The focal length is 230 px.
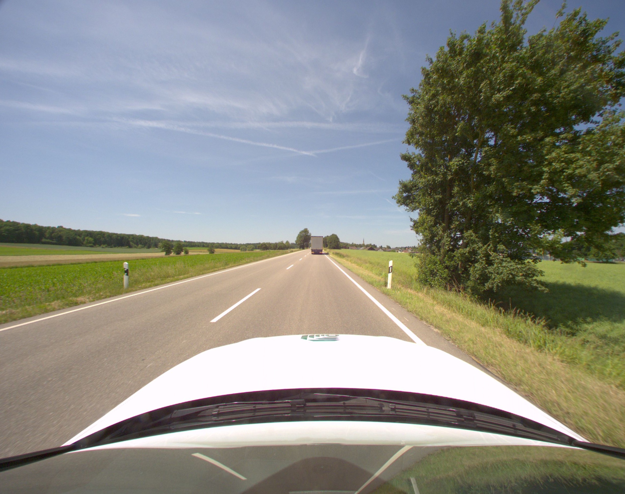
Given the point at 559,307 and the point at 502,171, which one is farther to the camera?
the point at 559,307

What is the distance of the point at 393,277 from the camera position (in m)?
13.6

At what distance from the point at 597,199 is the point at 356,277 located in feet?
27.6

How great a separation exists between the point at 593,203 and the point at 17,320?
15580 millimetres

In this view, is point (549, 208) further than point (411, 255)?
No

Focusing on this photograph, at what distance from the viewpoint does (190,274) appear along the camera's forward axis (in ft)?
42.7

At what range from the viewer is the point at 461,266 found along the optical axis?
30.4ft

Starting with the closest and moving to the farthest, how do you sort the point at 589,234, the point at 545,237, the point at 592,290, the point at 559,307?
1. the point at 545,237
2. the point at 589,234
3. the point at 559,307
4. the point at 592,290

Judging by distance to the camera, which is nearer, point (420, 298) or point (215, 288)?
point (420, 298)

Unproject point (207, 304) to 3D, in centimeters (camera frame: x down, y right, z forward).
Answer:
(160, -301, 646)

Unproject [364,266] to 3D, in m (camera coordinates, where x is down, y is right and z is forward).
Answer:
(1.86, 4.23, 20.71)

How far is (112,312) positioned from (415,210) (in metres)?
13.1

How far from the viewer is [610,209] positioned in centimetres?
623

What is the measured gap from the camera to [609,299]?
868 centimetres

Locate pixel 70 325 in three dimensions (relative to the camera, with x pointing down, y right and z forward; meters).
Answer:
(1.59, -4.96, 4.71)

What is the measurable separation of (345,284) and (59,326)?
801cm

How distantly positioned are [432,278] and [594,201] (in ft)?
17.4

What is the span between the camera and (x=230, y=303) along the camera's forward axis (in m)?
6.47

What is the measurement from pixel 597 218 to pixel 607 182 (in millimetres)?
1465

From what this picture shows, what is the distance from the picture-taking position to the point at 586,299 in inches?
363

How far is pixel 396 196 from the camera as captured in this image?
14092 millimetres

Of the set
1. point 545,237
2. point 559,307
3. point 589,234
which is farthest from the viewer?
point 559,307

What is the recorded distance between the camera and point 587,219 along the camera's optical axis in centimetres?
669
